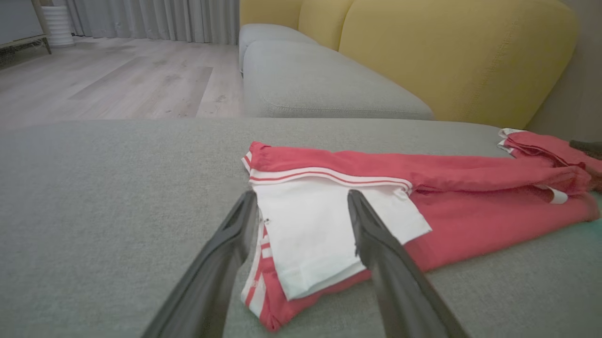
Which one is closer to the lens, the spot at pixel (440, 216) or the yellow backrest at (446, 57), in this image? Answer: the spot at pixel (440, 216)
Which one is closer to the lens, the spot at pixel (148, 53) or the white sleeve at (310, 226), in this image? Answer: the white sleeve at (310, 226)
Which one is closer to the lens, the spot at pixel (198, 123) or the spot at pixel (377, 200), in this image? Answer: the spot at pixel (377, 200)
Which one is closer to the lens, the spot at pixel (477, 320) or the spot at pixel (299, 60), in this image? Answer: the spot at pixel (477, 320)
Give the depth of the spot at pixel (114, 87) relative to the camera. Answer: 142.7 cm
